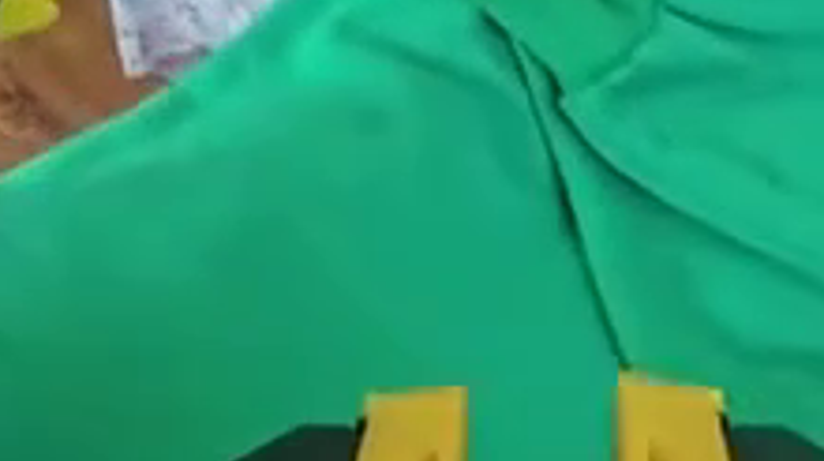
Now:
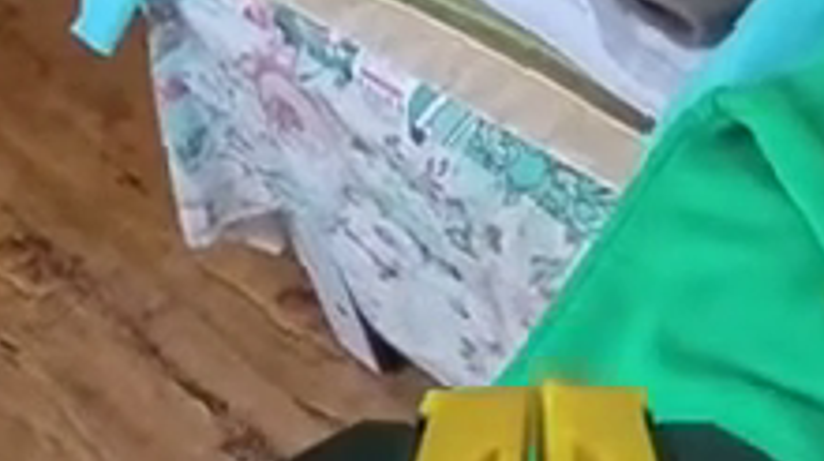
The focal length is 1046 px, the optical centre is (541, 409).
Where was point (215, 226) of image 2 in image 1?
[147, 56]
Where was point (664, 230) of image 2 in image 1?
out of view
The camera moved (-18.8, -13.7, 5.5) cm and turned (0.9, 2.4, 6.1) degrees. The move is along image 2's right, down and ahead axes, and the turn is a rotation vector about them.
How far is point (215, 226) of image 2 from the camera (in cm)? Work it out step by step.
In image 1: (147, 56)
Lens distortion: too large to triangulate
Estimated depth: about 100.2 cm
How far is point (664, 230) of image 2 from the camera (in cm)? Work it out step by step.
In image 1: out of view, so can't triangulate
Estimated depth: about 45.4 cm
